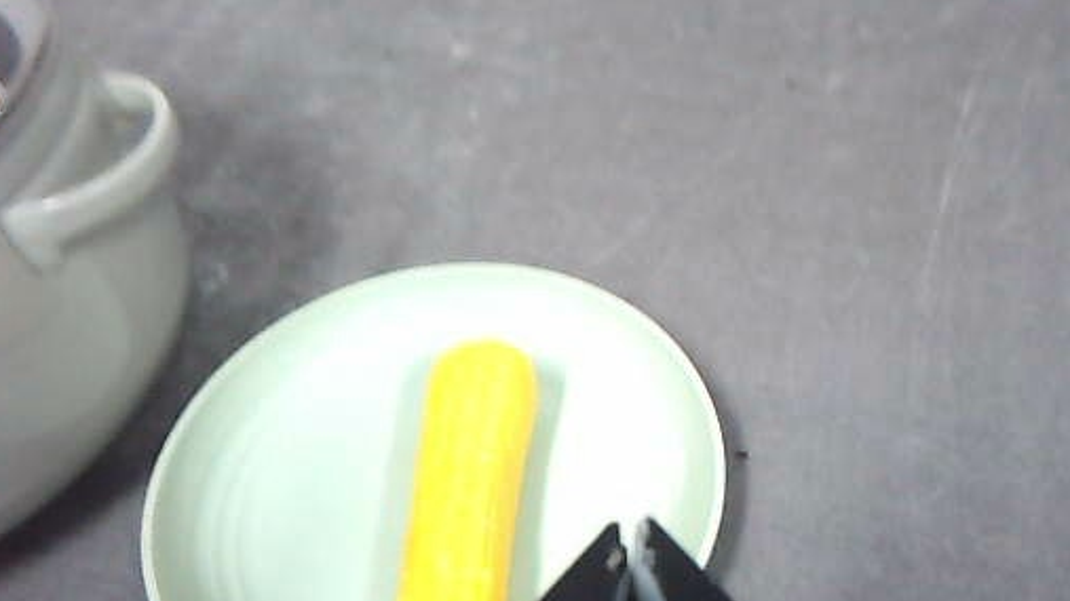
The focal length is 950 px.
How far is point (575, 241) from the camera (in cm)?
44.7
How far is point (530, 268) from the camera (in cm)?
39.8
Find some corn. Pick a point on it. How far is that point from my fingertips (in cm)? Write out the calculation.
Where the fingertips would meet: at (632, 545), depth ≈ 13.4 cm
Corn: at (482, 384), depth ≈ 34.1 cm
Ahead = object depth - fingertip depth = 34.1 - 13.4 = 20.7 cm
Right of the fingertips ≈ -5.4 cm
Down from the fingertips ≈ -1.8 cm
Total distance = √(ahead² + right² + down²) = √(20.7² + (-5.4)² + (-1.8)²) = 21.5 cm
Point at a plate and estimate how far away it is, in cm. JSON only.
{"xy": [281, 486], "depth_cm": 35.8}
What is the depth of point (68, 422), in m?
0.33
